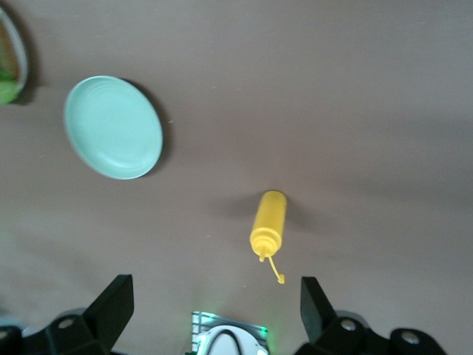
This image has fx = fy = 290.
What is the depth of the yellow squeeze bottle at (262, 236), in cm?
43.5
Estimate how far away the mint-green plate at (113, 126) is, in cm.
51.6
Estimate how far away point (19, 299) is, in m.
0.883
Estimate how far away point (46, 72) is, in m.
0.546
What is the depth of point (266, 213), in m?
0.457
